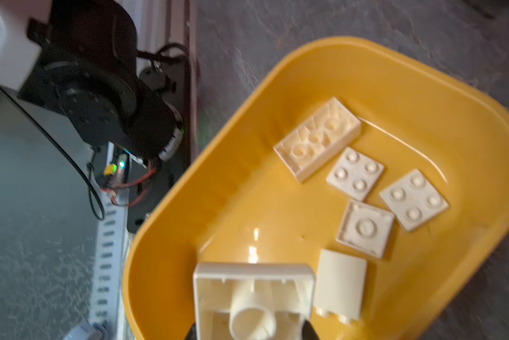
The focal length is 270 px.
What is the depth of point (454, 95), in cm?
15.6
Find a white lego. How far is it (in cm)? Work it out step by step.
Pixel: (329, 129)
Endpoints: (286, 165), (350, 112)
Size in pixels = √((350 − 286)² + (165 − 112)²) = 83 px
Real size ≈ 6.4 cm
Depth = focal length × real size / size in pixels = 270 × 6.4 / 83 = 20.8 cm
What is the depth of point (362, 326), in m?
0.184
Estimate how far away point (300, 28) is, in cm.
28.7
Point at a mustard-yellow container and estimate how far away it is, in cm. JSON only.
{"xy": [237, 212], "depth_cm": 24.7}
